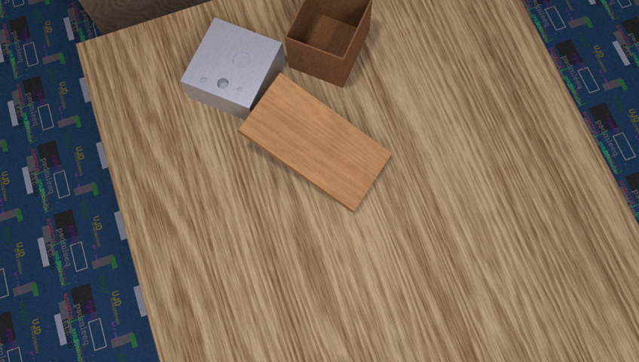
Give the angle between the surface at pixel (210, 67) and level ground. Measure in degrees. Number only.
0

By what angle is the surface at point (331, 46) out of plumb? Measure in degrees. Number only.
90

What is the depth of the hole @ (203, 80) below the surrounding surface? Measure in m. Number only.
0.005

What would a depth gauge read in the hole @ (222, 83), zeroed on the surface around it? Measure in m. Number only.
0.015

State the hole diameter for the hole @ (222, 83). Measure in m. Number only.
0.018

